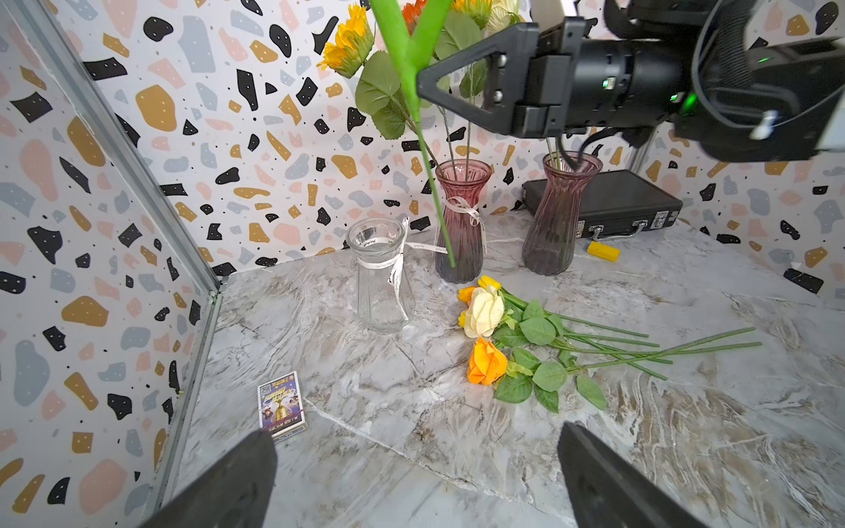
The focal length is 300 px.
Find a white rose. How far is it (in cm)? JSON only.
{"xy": [485, 310], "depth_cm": 47.8}
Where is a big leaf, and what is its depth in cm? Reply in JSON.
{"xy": [515, 387], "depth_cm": 45.1}
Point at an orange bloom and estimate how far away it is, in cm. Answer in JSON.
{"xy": [488, 361], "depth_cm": 45.0}
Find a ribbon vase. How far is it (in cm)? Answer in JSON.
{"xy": [459, 200], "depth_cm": 50.8}
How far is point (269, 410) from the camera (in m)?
0.440
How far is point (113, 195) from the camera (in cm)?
48.3
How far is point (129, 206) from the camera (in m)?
0.509
